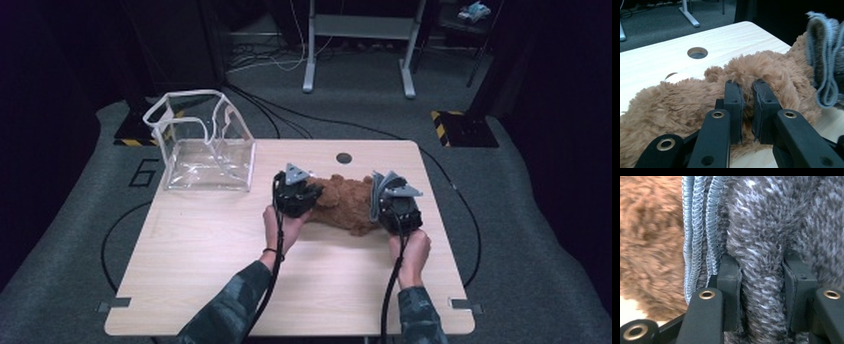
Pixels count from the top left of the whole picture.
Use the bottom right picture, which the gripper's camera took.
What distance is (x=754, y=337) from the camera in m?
0.082

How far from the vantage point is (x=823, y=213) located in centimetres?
8.6

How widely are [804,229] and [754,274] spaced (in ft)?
0.111

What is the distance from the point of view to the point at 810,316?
0.234 ft

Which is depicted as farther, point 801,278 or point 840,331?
point 801,278

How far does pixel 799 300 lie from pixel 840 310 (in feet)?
0.052

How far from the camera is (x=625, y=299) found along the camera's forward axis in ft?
0.615

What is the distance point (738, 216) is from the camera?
0.078 m

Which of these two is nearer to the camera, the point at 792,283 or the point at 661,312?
the point at 792,283

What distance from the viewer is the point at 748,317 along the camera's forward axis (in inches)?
3.23

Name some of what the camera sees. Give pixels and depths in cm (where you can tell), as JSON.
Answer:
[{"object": "brown cloth", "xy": [622, 213]}, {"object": "grey cloth", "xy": [800, 213], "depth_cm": 8.3}]

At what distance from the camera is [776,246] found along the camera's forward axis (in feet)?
0.271

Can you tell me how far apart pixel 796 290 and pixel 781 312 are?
1.3cm

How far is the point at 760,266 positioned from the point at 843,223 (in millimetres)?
44

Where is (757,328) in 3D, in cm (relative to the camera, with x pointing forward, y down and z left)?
(8.0, 2.9, -1.1)

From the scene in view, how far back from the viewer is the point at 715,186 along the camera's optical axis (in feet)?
0.261

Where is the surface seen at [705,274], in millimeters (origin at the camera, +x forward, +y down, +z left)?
(99, 7, 14)
